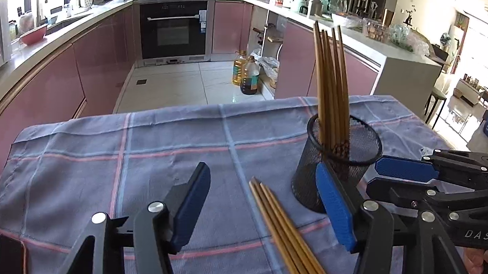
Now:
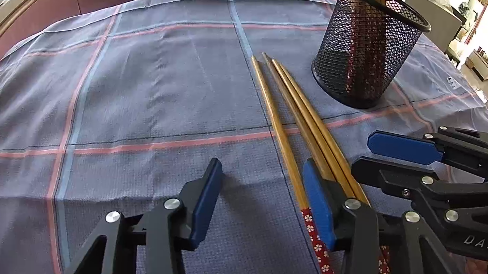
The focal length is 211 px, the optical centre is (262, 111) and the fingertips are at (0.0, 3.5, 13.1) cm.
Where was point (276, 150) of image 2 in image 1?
[265, 254]
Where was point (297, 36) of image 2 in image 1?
[280, 152]
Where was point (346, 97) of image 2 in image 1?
[317, 207]
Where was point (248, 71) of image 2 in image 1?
[243, 194]
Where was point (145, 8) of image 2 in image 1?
[152, 125]
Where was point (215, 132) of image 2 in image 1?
[224, 245]
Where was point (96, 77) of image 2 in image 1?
[126, 200]
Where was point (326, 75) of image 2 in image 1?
[301, 193]
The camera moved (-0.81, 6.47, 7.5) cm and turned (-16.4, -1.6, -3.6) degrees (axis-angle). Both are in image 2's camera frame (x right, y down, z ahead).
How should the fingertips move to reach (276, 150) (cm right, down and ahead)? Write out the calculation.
Match in image 1: (265, 254)
Lens distortion: too large to triangulate
Depth ≈ 14.2 cm
Right of the camera = (x - centre x) × depth / focal length = (276 - 262) × 14.2 / 211 = 0.9 cm
Down from the camera = (y - centre y) × depth / focal length = (150 - 111) × 14.2 / 211 = 2.6 cm
From the fingertips = (right, down, depth) - fingertips = (0.9, 2.6, 14.2) - (0.0, 3.5, 13.1) = (0.9, -0.9, 1.1) cm
Would closing now pinch that exact spot? maybe
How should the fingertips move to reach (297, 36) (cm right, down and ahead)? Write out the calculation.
Match in image 1: (280, 152)
Lens distortion: too large to triangulate
Depth ≈ 24.2 cm
Right of the camera ≈ 4.2 cm
Down from the camera ≈ -9.2 cm
From the fingertips = (right, down, depth) - fingertips = (4.2, -9.2, 24.2) - (0.0, 3.5, 13.1) = (4.2, -12.7, 11.1) cm
Would closing now pinch that exact spot? no
